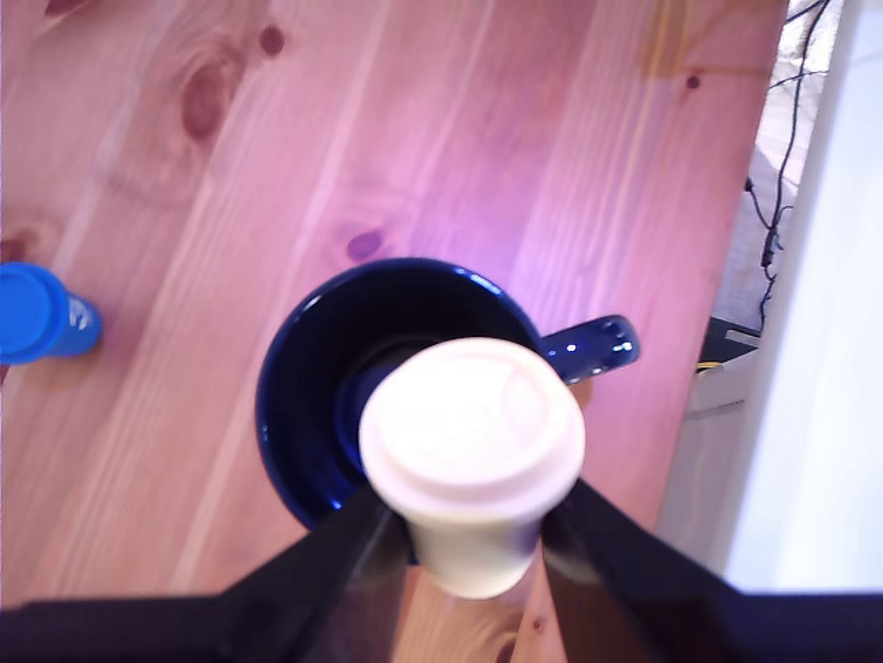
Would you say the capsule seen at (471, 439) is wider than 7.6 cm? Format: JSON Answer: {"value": false}
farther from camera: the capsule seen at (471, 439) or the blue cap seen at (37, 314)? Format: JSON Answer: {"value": "blue cap"}
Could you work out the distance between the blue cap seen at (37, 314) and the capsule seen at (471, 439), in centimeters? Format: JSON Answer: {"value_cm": 19.5}
